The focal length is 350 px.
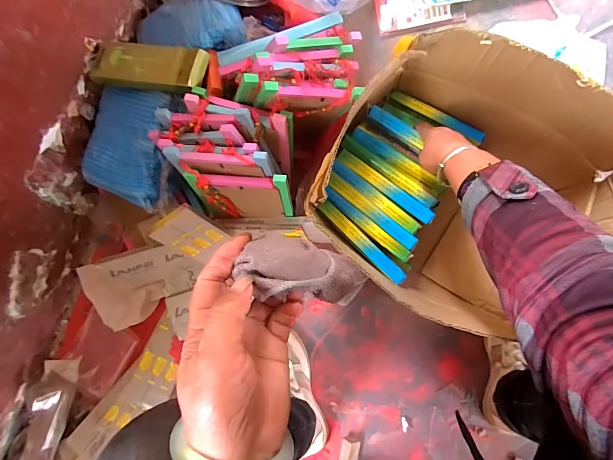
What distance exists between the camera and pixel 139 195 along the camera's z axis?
621mm

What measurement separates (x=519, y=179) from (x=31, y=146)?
28.89 inches

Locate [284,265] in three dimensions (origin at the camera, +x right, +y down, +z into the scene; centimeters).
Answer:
(-1.4, 2.4, 23.7)

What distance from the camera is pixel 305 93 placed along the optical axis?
497mm

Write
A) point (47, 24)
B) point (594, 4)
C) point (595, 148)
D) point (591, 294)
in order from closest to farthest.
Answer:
point (591, 294) < point (595, 148) < point (47, 24) < point (594, 4)

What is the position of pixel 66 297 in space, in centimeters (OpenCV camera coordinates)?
(-53.5, 15.1, 80.1)

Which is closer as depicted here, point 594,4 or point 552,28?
point 552,28

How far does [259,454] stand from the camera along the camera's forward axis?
212mm

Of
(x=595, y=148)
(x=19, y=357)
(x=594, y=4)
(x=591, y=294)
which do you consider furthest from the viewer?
(x=19, y=357)

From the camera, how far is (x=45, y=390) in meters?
0.767

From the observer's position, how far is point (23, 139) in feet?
1.937

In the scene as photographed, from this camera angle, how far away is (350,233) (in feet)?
1.805

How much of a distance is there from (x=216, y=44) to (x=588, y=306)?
0.656 metres

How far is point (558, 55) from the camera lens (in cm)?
50.7

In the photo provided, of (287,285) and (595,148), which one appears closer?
(287,285)

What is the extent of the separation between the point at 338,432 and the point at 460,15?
871 mm

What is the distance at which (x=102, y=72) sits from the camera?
2.043ft

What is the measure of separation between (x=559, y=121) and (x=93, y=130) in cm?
79.7

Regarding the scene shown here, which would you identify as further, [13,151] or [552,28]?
[13,151]

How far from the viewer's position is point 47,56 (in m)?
0.576

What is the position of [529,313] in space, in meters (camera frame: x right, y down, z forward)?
(0.183, 0.068, 0.274)

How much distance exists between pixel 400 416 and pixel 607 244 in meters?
0.545

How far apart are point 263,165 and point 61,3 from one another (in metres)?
0.428
